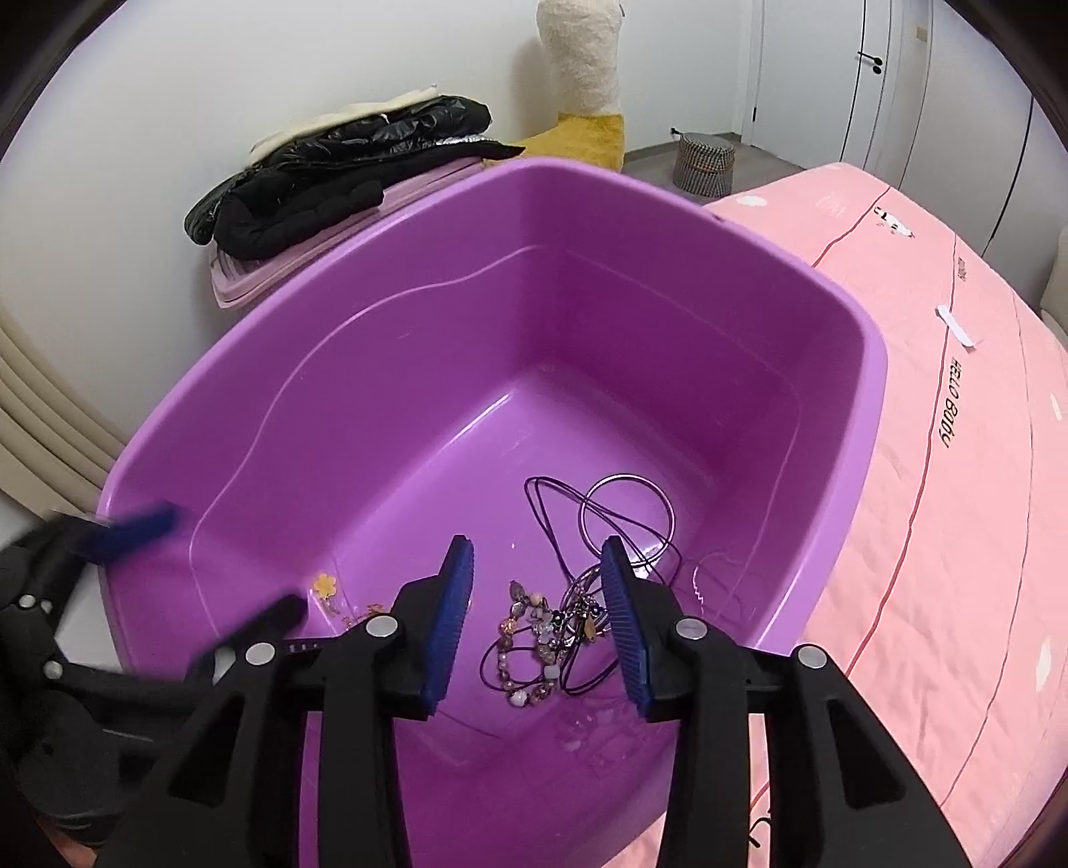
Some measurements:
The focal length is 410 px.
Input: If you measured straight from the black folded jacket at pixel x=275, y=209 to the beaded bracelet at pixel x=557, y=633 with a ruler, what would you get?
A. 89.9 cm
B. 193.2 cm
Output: A
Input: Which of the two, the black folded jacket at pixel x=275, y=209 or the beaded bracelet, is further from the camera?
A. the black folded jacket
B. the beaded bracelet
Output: A
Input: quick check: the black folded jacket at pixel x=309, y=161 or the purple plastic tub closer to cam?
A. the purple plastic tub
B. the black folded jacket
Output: A
